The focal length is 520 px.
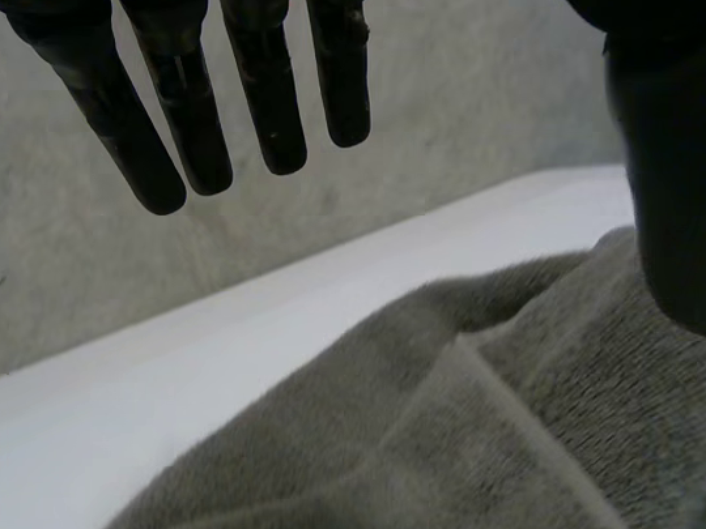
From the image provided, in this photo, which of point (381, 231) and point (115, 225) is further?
point (381, 231)

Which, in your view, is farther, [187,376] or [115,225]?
[115,225]

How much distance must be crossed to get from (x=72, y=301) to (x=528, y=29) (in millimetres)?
850

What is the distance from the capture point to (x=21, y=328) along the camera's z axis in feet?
1.84

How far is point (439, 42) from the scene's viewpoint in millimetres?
821

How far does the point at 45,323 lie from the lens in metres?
0.57

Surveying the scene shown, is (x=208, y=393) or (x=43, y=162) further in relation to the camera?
(x=43, y=162)

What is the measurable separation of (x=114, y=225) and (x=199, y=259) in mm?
109

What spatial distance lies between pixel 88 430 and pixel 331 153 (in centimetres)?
48.6

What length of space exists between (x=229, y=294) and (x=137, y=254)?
12.1 cm

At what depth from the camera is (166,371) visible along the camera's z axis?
1.528 ft

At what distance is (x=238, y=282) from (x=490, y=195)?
0.43 m

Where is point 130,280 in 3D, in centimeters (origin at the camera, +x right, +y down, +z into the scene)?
(-27.1, 1.9, 61.5)

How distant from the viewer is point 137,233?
2.022 ft

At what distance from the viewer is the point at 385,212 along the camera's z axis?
801 mm

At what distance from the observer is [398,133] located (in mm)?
798

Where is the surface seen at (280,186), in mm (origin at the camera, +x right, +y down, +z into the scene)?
(-100, -107, 706)

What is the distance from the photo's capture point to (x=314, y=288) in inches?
23.10

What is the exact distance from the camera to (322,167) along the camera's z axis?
737 mm

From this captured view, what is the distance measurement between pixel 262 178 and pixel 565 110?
63.2 centimetres

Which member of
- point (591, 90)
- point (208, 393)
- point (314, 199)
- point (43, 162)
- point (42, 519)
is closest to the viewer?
point (42, 519)

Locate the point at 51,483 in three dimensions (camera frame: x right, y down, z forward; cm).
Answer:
(-20.5, 15.0, 33.7)

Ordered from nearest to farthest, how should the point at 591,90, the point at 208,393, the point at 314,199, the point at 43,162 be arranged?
the point at 208,393 → the point at 43,162 → the point at 314,199 → the point at 591,90
